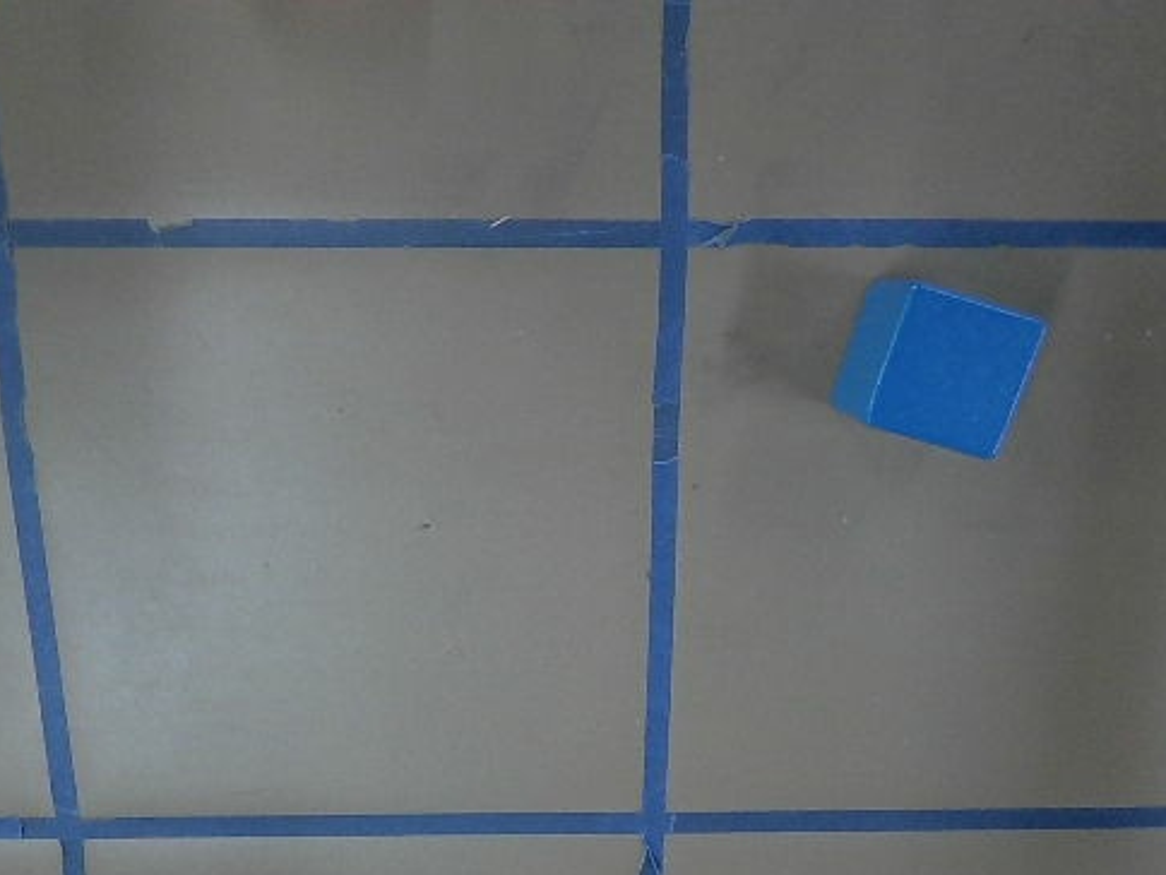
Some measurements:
narrower than 0.088 metres, the blue block?
Answer: yes
What depth does the camera see the blue block at (meters)? Tell me briefly.
Answer: 0.37 metres.
